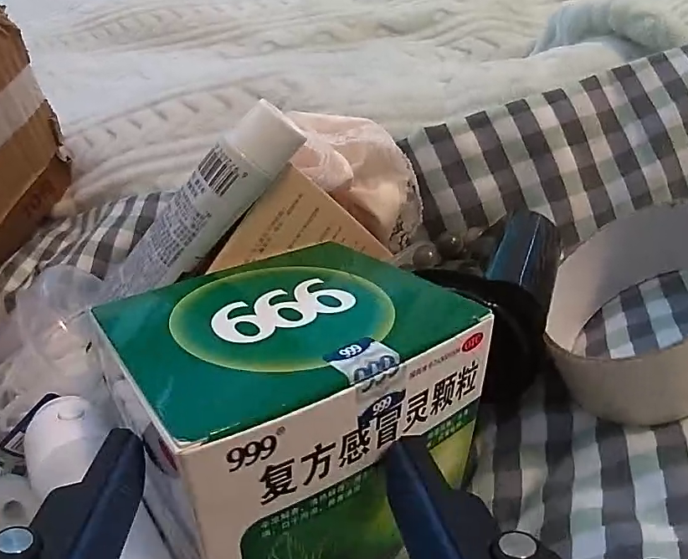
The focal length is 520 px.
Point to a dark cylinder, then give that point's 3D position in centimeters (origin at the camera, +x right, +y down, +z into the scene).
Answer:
(523, 248), at (6.4, -1.1, 17.6)

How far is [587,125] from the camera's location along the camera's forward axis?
0.632 ft

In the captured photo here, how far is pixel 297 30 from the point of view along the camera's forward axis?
397 mm

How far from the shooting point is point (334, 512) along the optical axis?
0.377 feet

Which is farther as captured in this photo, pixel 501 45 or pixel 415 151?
pixel 501 45

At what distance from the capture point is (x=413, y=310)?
0.128m

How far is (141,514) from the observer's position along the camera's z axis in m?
0.138

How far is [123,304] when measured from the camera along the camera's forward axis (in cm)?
13.0

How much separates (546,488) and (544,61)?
0.197m

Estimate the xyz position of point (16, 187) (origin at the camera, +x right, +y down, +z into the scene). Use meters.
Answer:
(-0.200, -0.061, 0.269)

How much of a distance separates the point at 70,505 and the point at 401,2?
0.424 metres

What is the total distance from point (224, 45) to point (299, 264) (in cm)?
34.5

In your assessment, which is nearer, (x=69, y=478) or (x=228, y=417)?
(x=228, y=417)

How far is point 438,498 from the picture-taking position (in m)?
0.089

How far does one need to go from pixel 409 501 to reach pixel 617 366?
8.0cm

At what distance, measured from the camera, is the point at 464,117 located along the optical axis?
0.206 m

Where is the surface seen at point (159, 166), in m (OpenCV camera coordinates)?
(-0.104, -0.066, 0.276)

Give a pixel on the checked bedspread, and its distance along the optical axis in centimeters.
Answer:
(644, 542), 9.9 centimeters

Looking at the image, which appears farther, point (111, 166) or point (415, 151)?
point (111, 166)

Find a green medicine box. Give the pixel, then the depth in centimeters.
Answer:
(310, 382), 10.2 centimeters
